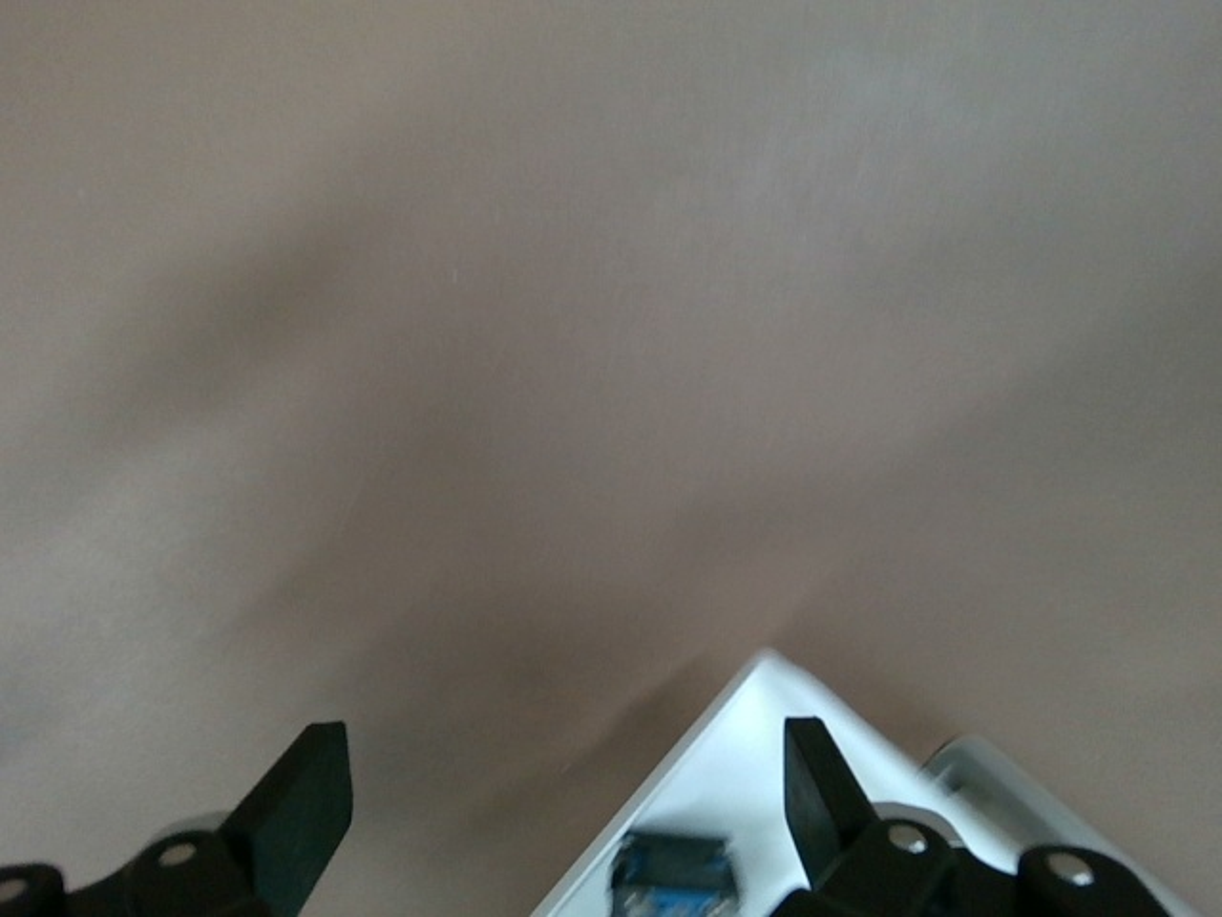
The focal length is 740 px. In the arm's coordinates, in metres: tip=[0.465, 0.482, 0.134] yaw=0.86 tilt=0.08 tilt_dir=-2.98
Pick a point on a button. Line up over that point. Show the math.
Button: at (674, 868)
Spot straight below the gripper: (606, 587)
Offset right in the image ≈ 0.024 m
Offset up in the image ≈ -0.064 m
Image right, in the arm's axes = (cos(yaw), sin(yaw)) = (cos(0.86), sin(0.86)) = (0.652, 0.758)
Image up, in the arm's axes = (-sin(yaw), cos(yaw)) = (-0.758, 0.652)
Move = offset right × image right + offset up × image up = 0.024 × (0.652, 0.758) + (-0.064) × (-0.758, 0.652) = (0.064, -0.024) m
Target = tip + move = (0.465, 0.482) + (0.064, -0.024) = (0.529, 0.458) m
Distance to move = √(0.064² + (-0.024)²) = 0.068 m
Lined up to begin with (within 0.02 m)? 0.068 ≥ 0.02, so no
